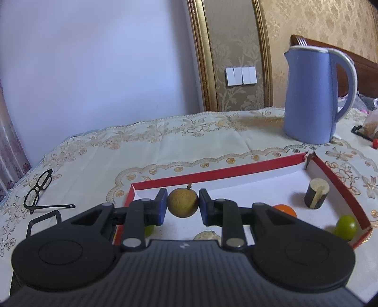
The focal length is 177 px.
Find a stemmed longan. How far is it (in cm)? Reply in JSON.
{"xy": [182, 202], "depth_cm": 13.4}
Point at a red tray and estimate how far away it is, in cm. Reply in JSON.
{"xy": [212, 174], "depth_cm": 26.9}
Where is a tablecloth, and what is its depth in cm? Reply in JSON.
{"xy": [165, 146], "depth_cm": 44.1}
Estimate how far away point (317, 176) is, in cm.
23.7
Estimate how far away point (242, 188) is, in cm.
26.7
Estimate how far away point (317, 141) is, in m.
0.336
